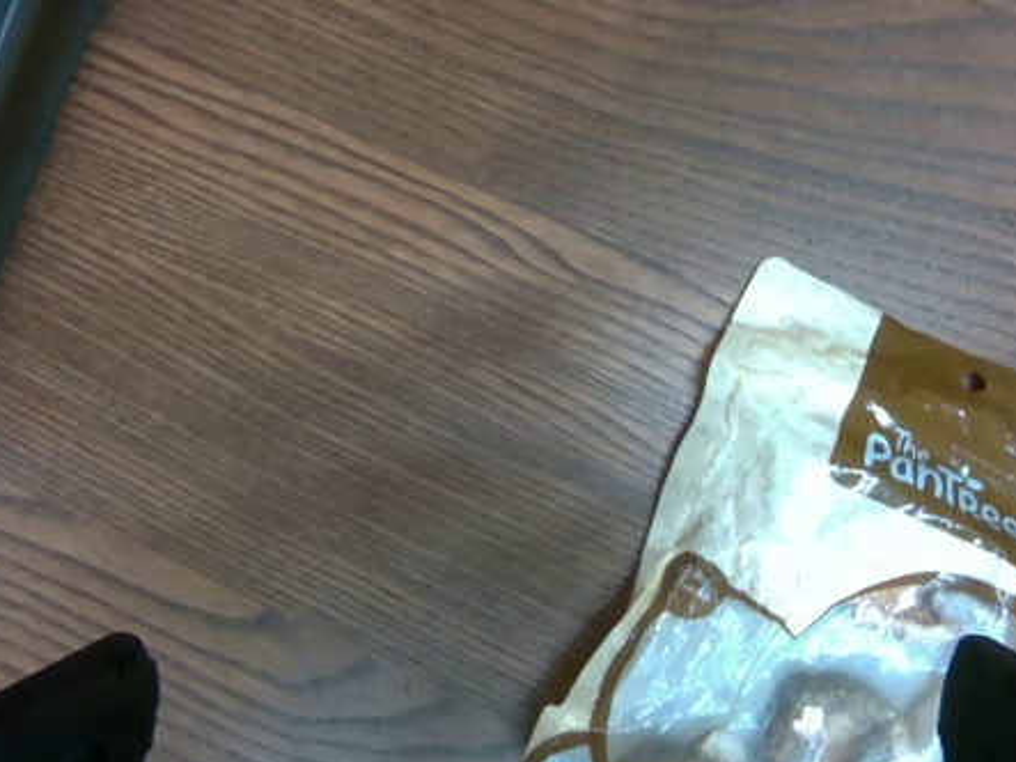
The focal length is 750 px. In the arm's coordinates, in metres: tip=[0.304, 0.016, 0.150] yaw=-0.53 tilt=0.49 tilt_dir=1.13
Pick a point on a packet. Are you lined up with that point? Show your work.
Packet: at (911, 506)
Going straight down, the gripper lands at: (557, 530)
Error right in the image ≈ 0.105 m
Error up in the image ≈ 0.013 m
Image right, in the arm's axes = (cos(yaw), sin(yaw)) = (cos(-0.53), sin(-0.53)) = (0.863, -0.506)
Image up, in the arm's axes = (-sin(yaw), cos(yaw)) = (0.506, 0.863)
Move = error right × image right + error up × image up = 0.105 × (0.863, -0.506) + 0.013 × (0.506, 0.863) = (0.097, -0.042) m
Target = tip + move = (0.304, 0.016) + (0.097, -0.042) = (0.401, -0.026) m
Distance to move = √(0.097² + (-0.042)²) = 0.106 m
Lined up (within 0.02 m)? 0.106 ≥ 0.02, so no
